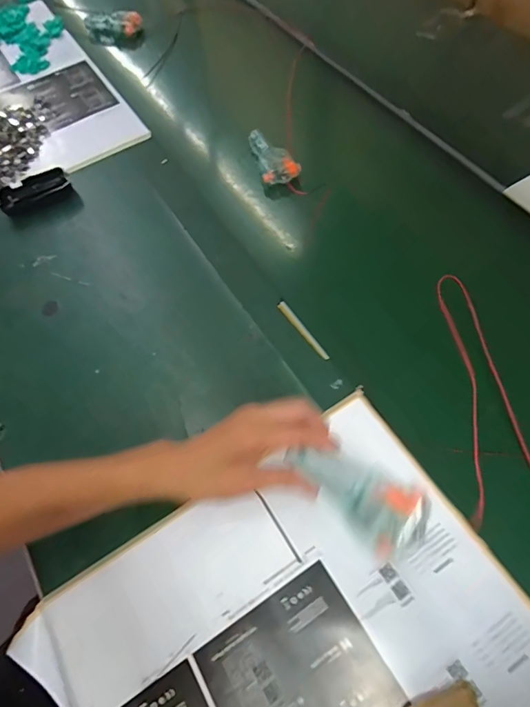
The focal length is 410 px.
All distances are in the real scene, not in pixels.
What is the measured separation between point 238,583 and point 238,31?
48.53 inches

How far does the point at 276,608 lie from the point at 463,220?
0.786m

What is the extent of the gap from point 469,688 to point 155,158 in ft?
2.617

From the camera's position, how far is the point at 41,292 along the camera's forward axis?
1.914 ft

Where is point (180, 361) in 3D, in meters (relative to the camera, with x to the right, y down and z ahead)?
(-0.107, 0.011, 0.527)

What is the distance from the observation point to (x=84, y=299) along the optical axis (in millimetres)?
579

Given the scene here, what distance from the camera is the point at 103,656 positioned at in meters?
0.388

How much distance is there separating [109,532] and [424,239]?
0.792 m

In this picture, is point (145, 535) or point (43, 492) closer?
point (43, 492)

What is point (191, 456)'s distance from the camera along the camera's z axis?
1.155 feet

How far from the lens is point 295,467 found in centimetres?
35.3

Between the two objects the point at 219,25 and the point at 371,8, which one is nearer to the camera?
the point at 219,25

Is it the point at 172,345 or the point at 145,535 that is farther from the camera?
the point at 172,345

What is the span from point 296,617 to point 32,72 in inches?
42.28

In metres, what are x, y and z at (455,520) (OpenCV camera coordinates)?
(0.194, 0.170, 0.420)

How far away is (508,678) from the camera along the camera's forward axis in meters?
0.359

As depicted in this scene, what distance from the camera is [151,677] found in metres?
0.376

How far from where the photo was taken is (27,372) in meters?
0.524

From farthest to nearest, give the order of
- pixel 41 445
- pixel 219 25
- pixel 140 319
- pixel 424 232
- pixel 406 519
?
pixel 219 25
pixel 424 232
pixel 140 319
pixel 41 445
pixel 406 519

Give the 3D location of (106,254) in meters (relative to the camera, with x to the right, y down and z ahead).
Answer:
(-0.237, -0.148, 0.617)

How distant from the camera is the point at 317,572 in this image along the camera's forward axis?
406 millimetres

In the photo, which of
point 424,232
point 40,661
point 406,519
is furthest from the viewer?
point 424,232

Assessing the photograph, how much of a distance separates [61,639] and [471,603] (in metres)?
0.390
